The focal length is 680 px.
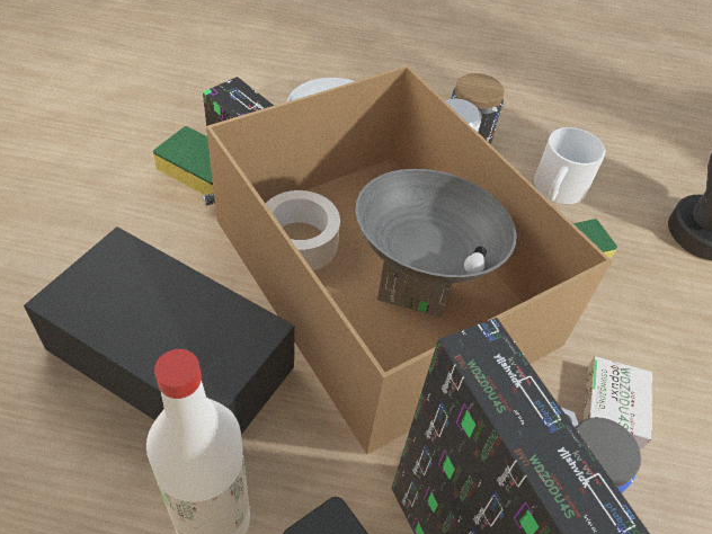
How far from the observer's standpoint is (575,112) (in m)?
1.193

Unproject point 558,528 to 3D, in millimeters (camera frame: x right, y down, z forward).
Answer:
(127, 164, 428)

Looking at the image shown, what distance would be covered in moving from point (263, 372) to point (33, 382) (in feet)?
0.910

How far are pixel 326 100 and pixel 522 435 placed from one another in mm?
574

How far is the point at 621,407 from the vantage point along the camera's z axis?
0.796 metres

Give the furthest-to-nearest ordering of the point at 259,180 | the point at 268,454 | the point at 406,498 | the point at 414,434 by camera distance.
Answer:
the point at 259,180, the point at 268,454, the point at 406,498, the point at 414,434

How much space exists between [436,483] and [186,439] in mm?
227

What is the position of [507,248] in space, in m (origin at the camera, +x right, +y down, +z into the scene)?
(0.177, -0.022, 0.796)

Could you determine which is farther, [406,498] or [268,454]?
[268,454]

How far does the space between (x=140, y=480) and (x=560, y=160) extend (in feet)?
2.305

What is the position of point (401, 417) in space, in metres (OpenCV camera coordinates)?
(0.049, 0.162, 0.735)

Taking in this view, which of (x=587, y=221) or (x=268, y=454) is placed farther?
(x=587, y=221)

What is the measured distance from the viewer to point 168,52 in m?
1.209

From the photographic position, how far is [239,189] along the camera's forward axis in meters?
0.811

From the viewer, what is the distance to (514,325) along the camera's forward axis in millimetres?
720

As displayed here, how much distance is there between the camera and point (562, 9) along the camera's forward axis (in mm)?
1411

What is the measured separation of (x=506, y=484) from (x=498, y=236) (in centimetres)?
40.4

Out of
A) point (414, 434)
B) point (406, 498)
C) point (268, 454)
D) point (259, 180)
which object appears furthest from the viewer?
point (259, 180)

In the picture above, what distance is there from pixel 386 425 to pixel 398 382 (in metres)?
0.091

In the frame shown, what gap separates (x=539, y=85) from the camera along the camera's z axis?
123.5cm

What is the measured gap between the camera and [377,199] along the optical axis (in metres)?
0.844

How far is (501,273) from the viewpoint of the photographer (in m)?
0.929
